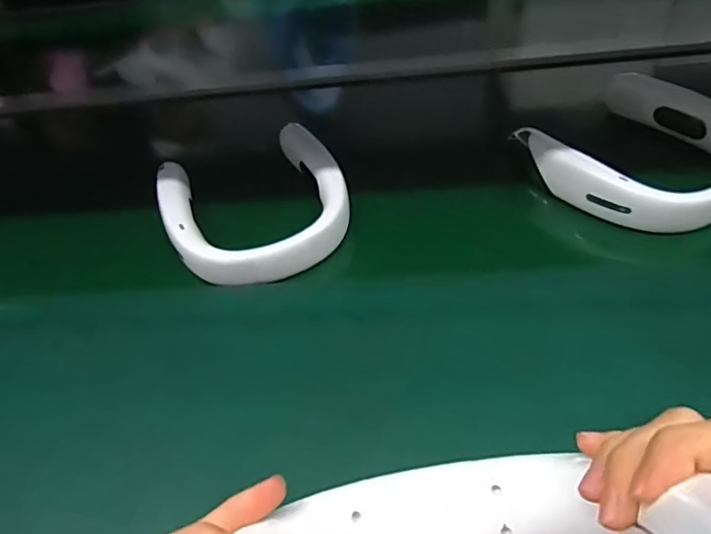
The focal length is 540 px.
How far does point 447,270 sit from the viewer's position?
57.8 cm

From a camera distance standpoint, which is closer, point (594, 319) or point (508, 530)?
point (508, 530)

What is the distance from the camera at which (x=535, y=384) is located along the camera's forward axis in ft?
1.789

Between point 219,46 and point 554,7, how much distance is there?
108.6 cm

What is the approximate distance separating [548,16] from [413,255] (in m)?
1.350

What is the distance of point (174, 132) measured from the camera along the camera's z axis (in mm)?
1809

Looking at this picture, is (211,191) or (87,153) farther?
(211,191)

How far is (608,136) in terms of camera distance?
0.710 meters

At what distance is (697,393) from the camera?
462mm

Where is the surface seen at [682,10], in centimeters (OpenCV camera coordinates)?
(90.5, -71.2, 150.2)

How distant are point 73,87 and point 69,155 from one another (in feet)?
0.754

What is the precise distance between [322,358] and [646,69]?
64.00 inches

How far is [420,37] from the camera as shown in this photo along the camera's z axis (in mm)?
1321

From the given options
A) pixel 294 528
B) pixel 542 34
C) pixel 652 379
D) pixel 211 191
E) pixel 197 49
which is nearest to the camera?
pixel 294 528

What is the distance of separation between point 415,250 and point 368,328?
0.320 feet

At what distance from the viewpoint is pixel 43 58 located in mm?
1454

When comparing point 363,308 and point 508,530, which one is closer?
point 508,530

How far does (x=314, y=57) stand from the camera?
4.606ft

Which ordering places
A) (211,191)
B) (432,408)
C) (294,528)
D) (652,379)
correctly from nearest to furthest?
(294,528) < (652,379) < (432,408) < (211,191)

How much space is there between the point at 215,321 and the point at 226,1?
1.393 metres

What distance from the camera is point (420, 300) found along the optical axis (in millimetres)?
579

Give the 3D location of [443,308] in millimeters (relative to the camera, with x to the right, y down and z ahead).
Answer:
(91, 43, 576)

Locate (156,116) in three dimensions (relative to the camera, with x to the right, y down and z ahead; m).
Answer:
(-0.658, -0.498, 1.725)
